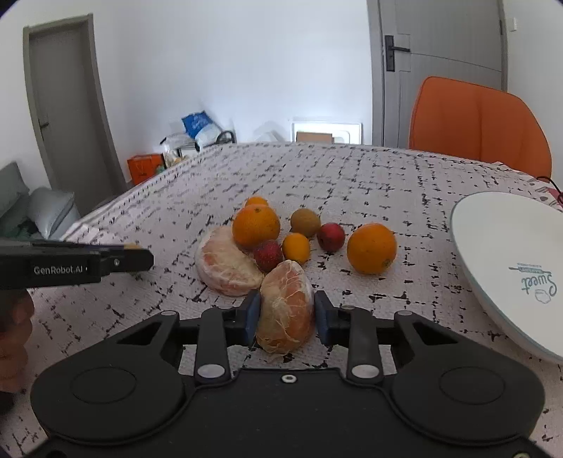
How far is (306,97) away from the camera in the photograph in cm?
156.6

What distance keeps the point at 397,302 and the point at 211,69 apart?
204.5 cm

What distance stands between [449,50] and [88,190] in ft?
10.556

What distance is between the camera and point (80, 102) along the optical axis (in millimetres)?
1711

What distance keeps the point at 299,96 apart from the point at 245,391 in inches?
70.58

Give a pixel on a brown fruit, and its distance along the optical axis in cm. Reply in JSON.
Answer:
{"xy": [305, 222], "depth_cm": 23.1}

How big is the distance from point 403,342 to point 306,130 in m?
1.748

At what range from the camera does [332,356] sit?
0.140 metres

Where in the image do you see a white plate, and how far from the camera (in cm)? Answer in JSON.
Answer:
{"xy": [500, 240], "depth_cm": 18.8}

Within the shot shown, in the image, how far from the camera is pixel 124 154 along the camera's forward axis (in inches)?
90.38

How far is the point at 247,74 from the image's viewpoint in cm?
158.9

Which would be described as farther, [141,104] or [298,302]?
[141,104]

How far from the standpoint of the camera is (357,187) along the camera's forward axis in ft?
1.021

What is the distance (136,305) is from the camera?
7.17 inches

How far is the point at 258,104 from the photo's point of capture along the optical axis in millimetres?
1703

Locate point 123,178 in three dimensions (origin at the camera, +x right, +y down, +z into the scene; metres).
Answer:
(-1.774, -0.574, 2.365)

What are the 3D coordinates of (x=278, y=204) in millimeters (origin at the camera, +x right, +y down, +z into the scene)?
(-12, -31, 286)

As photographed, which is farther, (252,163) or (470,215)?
(252,163)
